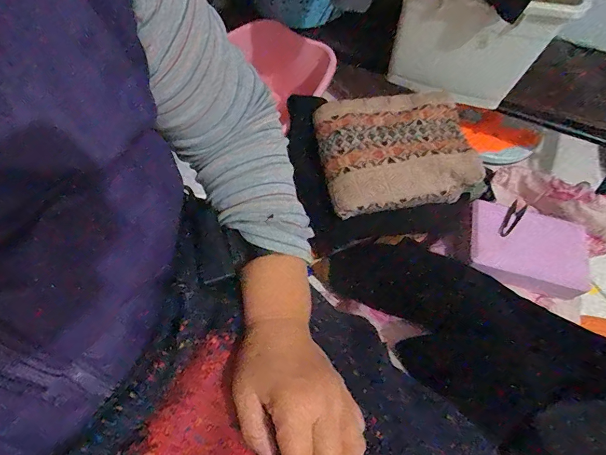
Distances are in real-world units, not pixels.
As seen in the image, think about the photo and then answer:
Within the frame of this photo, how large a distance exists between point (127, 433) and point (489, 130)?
3.648 feet

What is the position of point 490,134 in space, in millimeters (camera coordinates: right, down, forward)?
(509, -255, 1093)

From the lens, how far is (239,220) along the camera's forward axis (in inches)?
13.23

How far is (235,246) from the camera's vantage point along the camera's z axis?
0.34 metres

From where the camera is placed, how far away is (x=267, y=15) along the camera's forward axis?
0.98m

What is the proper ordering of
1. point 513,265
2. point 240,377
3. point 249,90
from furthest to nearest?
point 513,265 → point 249,90 → point 240,377

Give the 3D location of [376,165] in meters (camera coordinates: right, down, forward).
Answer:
(0.131, -0.113, 0.706)

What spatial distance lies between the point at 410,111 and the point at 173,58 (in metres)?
0.60

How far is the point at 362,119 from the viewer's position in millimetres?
757

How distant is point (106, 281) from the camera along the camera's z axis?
232 mm

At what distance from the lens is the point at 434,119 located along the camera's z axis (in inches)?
29.61

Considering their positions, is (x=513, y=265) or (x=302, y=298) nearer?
(x=302, y=298)

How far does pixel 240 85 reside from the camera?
0.32 m

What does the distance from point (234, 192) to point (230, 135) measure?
5.1 cm

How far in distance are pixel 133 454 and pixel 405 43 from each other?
3.070 feet

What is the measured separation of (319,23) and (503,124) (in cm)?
54.6

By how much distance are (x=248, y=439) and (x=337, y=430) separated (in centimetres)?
6.8

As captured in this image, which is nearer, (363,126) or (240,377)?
(240,377)

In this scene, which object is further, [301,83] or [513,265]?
[301,83]

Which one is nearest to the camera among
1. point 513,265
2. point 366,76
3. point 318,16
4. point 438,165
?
point 438,165

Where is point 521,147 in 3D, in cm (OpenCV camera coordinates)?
(58.9, -21.7, 109.4)

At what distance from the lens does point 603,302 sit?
0.96 m

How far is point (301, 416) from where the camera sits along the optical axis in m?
0.27
